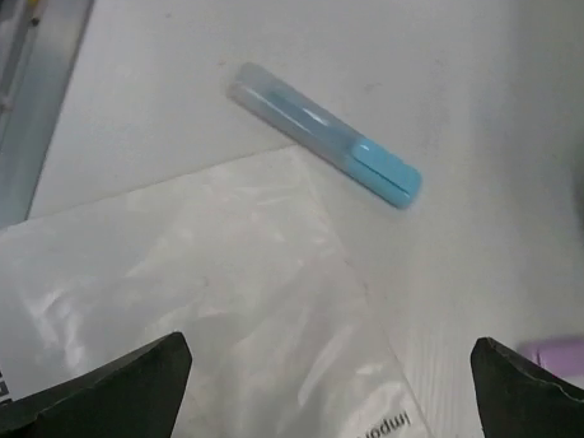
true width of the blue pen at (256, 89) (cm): 2.2
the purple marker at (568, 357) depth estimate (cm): 29.2
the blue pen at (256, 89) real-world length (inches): 4.7
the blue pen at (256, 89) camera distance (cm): 27.6
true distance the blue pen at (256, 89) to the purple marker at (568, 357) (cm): 23.6
